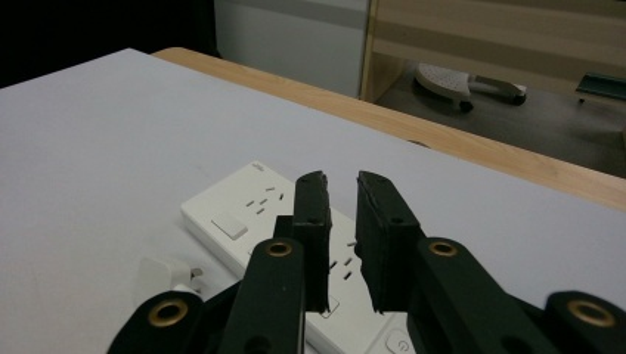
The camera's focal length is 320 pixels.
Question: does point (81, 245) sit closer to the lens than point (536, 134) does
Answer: yes

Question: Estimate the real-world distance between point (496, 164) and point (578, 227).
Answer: About 0.114 metres apart.

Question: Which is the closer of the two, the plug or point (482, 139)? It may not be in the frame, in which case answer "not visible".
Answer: The plug is the nearer one.

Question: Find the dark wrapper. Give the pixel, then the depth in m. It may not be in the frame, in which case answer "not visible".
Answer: not visible

